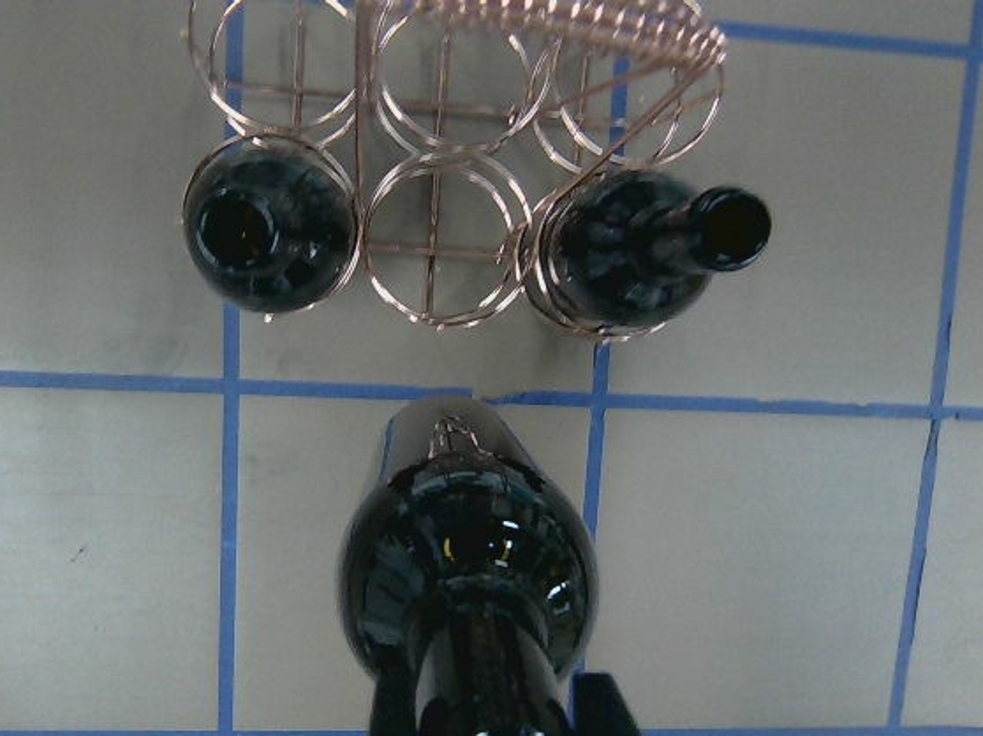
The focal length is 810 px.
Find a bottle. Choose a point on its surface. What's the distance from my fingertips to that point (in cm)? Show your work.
Where the fingertips would meet: pixel (495, 723), depth ~ 16.0 cm
Bottle: pixel (631, 247), depth ~ 34.6 cm
Forward = object depth - fingertip depth = 34.6 - 16.0 = 18.6 cm
Right of the fingertips ~ 7.0 cm
Down from the fingertips ~ -13.2 cm
Distance = sqrt(forward**2 + right**2 + down**2) = sqrt(18.6**2 + 7.0**2 + (-13.2)**2) = 23.9 cm
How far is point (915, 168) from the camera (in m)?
0.535
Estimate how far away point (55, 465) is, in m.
0.512
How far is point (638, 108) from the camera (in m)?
0.512
